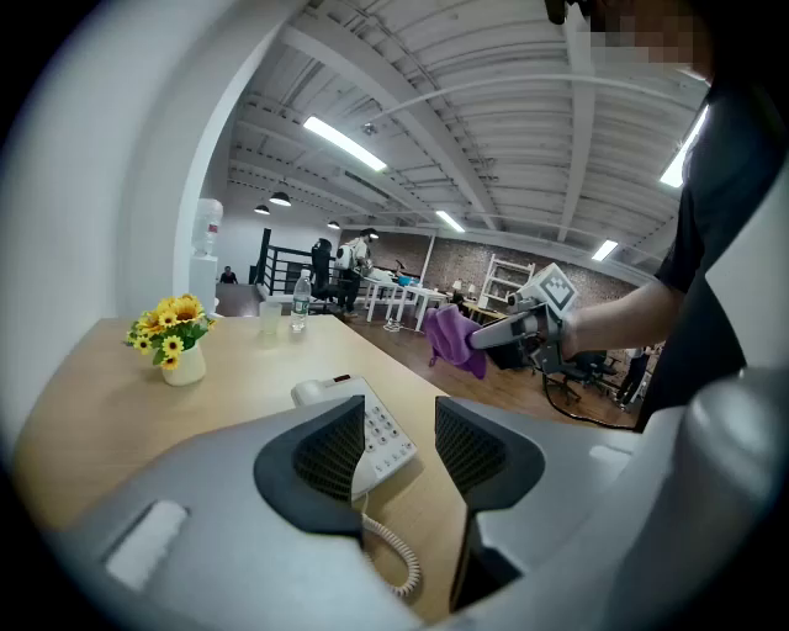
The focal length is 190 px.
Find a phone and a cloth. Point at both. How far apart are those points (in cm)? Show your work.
Phone: at (369, 435), depth ≈ 28.6 cm
Cloth: at (456, 340), depth ≈ 25.1 cm
Offset across the image ≈ 21.8 cm
Depth offset = 28.6 − 25.1 = 3.5 cm
Total distance = √(offset across the image² + depth offset²) = √(21.8² + 3.5²) = 22.1 cm
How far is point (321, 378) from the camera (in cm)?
45.7
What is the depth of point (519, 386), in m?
2.380
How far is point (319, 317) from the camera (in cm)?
87.1
